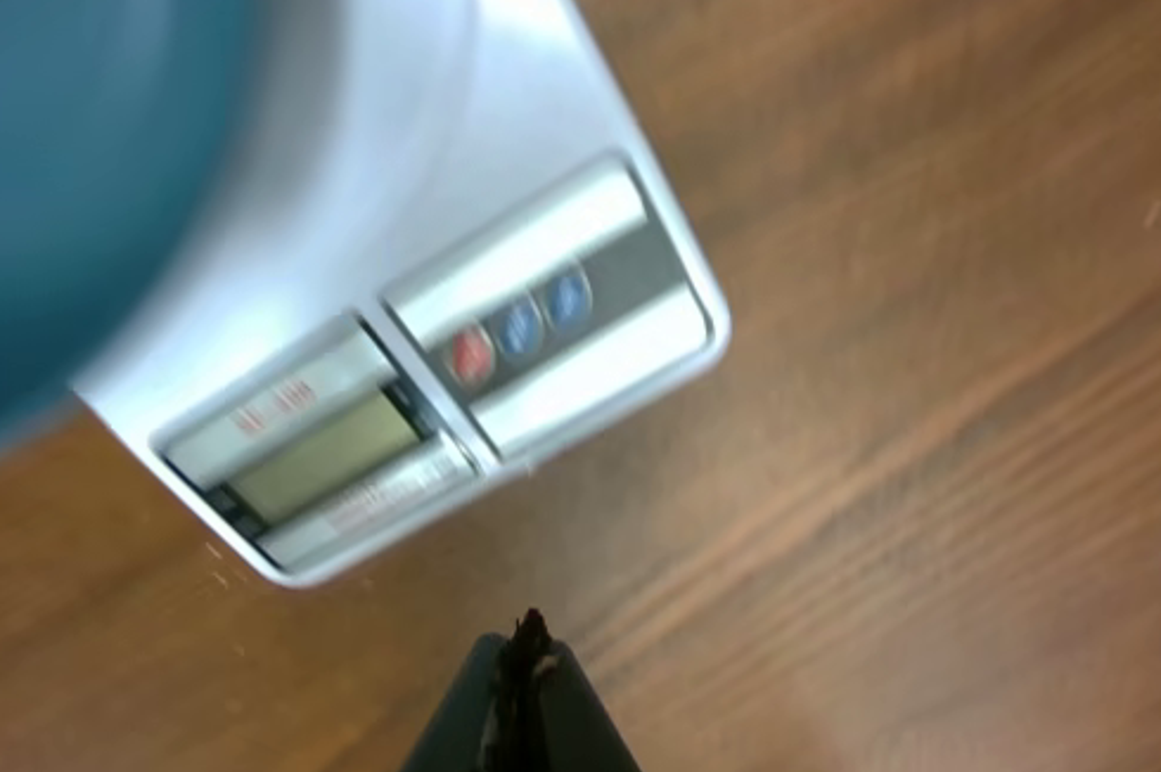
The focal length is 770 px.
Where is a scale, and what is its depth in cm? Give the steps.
Location: (437, 301)
Endpoints: (84, 397), (625, 109)
Apparent size = sqrt((625 - 84)^2 + (397 - 109)^2) = 613 px
Real size ≈ 15.1 cm
Depth = focal length * real size / apparent size = 770 * 15.1 / 613 = 19.0 cm
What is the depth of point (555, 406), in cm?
20.8
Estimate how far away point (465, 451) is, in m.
0.21
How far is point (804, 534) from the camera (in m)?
0.24
